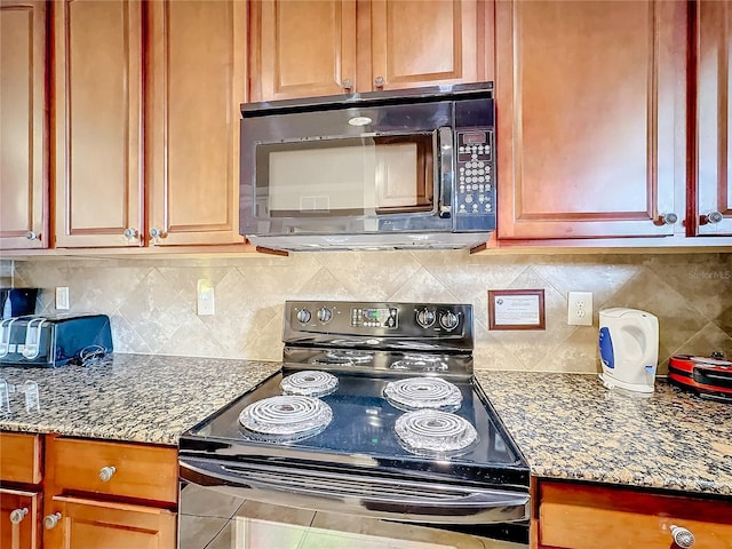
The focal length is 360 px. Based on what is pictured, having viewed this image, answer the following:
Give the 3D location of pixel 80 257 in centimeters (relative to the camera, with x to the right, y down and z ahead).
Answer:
(-124, -7, 157)

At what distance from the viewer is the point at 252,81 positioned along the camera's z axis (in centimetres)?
116

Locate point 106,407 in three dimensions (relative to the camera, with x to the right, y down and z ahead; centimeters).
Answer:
(-71, 36, 98)

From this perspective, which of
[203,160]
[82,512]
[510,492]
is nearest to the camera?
[510,492]

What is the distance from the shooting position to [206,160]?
1186mm

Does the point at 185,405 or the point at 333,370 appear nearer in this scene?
the point at 185,405

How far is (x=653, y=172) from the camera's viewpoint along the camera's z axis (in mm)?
971

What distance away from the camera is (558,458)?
0.72 meters

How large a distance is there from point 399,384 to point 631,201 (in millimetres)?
836

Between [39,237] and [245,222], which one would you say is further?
[39,237]

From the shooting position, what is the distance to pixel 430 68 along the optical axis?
1062 mm

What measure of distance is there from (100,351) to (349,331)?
1084mm

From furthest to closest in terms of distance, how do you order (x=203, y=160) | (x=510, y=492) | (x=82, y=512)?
(x=203, y=160), (x=82, y=512), (x=510, y=492)

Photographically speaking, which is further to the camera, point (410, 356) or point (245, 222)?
point (410, 356)

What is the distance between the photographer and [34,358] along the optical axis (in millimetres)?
1375

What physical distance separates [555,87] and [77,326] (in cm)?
191

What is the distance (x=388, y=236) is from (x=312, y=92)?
0.51 meters

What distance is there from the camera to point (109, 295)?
64.3 inches

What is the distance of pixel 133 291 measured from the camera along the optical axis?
161 cm

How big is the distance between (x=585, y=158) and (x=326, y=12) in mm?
884

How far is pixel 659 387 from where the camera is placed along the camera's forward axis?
1153 millimetres

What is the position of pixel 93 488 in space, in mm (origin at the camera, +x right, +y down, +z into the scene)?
(-673, 529, 891)

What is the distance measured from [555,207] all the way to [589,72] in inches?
15.0
